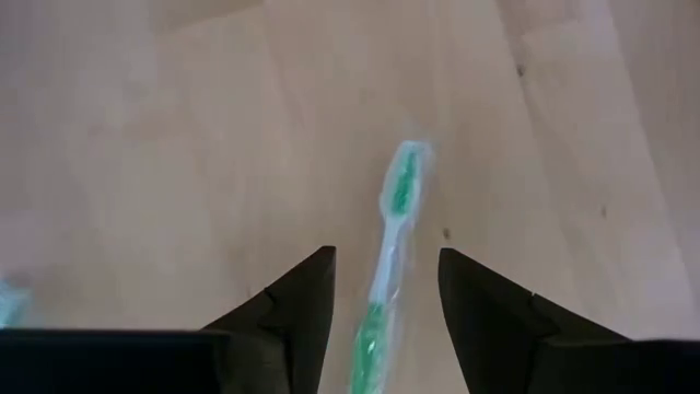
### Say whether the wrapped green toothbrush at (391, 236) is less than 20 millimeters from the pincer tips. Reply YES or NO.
NO.

